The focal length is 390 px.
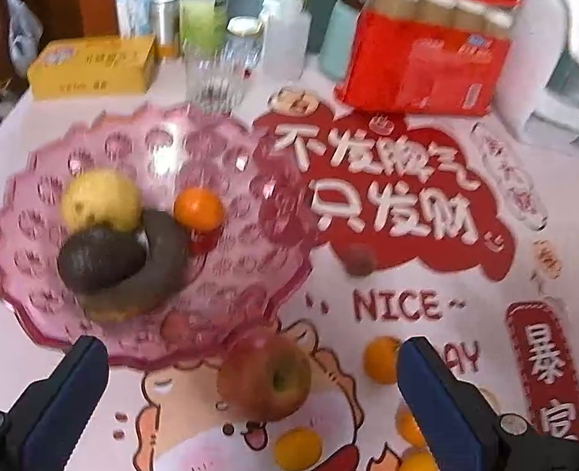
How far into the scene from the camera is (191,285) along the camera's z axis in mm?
331

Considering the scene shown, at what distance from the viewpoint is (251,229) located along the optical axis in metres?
0.352

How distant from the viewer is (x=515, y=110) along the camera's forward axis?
1.885 feet

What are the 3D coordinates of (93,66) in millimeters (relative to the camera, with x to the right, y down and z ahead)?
(-264, -235, 453)

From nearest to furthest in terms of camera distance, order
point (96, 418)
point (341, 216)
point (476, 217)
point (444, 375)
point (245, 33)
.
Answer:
point (444, 375), point (96, 418), point (341, 216), point (476, 217), point (245, 33)

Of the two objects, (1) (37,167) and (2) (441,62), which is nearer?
(1) (37,167)

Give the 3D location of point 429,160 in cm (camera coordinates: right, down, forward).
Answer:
(19.3, -10.1, 50.6)

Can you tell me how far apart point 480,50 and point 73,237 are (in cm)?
58.4

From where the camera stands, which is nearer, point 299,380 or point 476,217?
point 299,380

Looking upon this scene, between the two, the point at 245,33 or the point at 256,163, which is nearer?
the point at 256,163

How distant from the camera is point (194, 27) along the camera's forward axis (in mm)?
497

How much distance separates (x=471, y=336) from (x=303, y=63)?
0.453 m

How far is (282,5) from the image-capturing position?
1.607 feet

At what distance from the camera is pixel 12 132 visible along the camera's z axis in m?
0.421

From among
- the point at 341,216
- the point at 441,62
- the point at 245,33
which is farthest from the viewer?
the point at 245,33

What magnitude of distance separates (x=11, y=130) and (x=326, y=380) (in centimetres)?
50.2

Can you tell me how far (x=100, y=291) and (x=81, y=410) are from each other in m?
0.202

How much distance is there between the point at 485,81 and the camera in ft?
1.791

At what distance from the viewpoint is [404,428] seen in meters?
0.269

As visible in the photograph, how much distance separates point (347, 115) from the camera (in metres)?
0.537

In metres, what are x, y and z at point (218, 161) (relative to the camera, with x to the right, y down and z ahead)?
(-0.070, -0.074, 0.384)

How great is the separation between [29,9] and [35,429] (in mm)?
2077

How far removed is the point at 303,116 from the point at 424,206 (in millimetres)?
202
